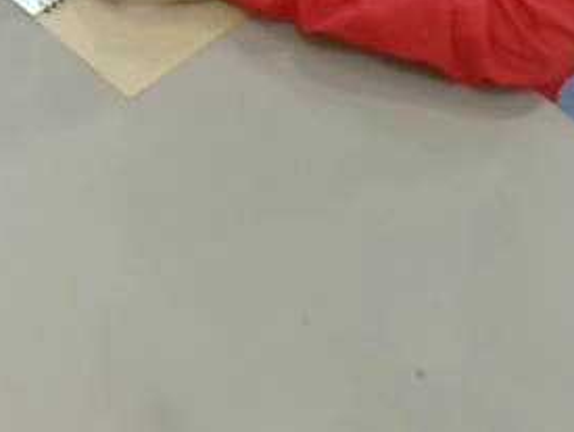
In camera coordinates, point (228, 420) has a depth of 45.3 centimeters.
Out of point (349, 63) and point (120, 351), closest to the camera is point (120, 351).
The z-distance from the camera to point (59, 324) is 48.6 centimeters.
